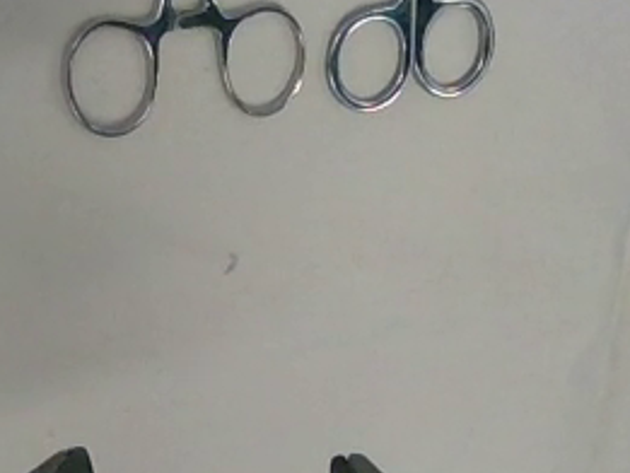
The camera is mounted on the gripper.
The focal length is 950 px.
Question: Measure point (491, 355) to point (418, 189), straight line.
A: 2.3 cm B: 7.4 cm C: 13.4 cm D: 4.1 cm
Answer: B

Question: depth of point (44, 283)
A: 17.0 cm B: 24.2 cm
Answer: B

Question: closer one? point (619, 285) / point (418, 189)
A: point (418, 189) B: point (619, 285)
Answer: A

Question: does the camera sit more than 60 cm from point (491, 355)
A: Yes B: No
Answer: B

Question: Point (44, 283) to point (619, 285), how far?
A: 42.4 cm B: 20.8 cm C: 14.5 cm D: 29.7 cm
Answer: B

